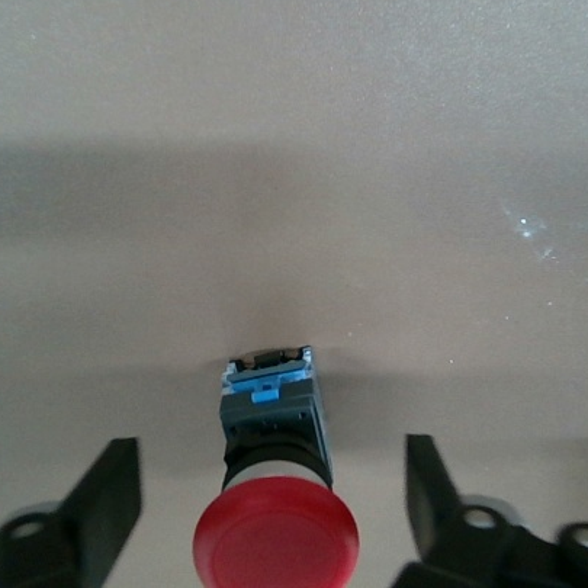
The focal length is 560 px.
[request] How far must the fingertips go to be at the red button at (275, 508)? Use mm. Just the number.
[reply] 40
